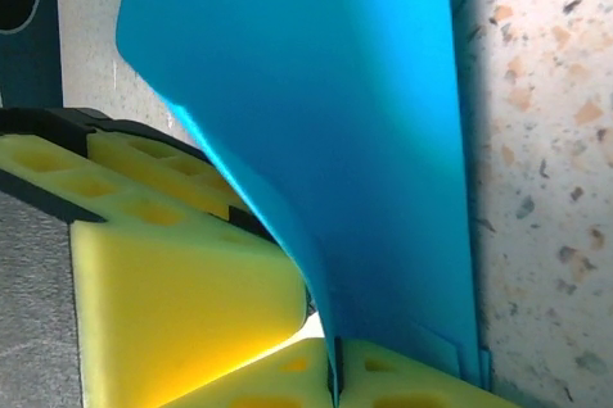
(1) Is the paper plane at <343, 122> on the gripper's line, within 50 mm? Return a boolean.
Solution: true
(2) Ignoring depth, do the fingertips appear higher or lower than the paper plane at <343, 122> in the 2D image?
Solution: lower
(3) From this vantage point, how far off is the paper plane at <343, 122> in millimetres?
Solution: ~96 mm
